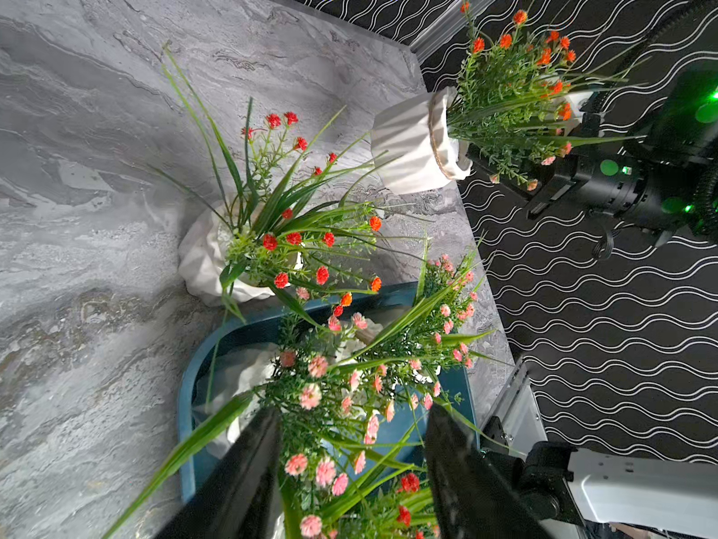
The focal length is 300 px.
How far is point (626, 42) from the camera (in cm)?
49.4
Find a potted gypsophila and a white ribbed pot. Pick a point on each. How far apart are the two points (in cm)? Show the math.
Potted gypsophila: pixel (506, 111), depth: about 27.3 cm
White ribbed pot: pixel (425, 160), depth: about 31.1 cm
Offset across the image: about 7.2 cm
Depth offset = 31.1 - 27.3 = 3.8 cm
Straight-line distance = sqrt(offset across the image^2 + depth offset^2) = sqrt(7.2^2 + 3.8^2) = 8.1 cm
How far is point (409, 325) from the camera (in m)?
0.265
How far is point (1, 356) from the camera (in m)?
0.192
